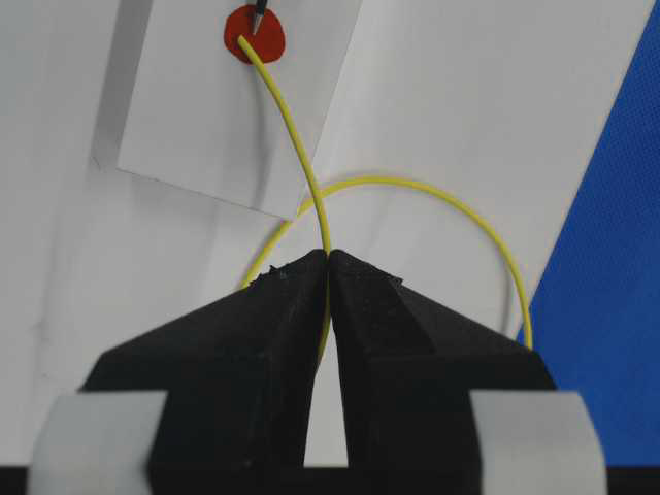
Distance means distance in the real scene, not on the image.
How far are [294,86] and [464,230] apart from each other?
0.08 metres

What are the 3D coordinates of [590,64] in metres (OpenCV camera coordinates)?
(0.085, -0.056, 0.204)

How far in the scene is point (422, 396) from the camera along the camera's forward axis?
0.07 meters

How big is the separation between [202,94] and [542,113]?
10.7cm

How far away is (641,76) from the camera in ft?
0.70

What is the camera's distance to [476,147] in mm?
210

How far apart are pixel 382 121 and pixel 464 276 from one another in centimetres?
6.1

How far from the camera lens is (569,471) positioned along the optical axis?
0.06 m

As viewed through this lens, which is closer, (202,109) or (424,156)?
(202,109)

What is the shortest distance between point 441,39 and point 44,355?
0.550ft

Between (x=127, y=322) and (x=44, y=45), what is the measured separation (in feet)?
0.30

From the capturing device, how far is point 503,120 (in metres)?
0.21

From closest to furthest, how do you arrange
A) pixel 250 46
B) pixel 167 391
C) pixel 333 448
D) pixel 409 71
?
pixel 167 391
pixel 250 46
pixel 409 71
pixel 333 448

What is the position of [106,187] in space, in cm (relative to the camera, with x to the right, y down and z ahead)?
(-6.7, -1.8, 20.7)

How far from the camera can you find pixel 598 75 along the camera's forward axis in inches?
8.09

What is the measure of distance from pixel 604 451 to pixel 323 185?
0.16 m

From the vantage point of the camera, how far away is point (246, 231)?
0.705 ft

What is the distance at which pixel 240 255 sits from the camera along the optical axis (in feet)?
0.71

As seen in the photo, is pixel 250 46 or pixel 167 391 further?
pixel 250 46

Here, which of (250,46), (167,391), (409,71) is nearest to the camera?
(167,391)

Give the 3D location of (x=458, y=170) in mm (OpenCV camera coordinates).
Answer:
(45, -24, 212)

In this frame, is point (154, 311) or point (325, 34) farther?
point (154, 311)

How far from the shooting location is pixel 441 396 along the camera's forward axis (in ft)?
0.23
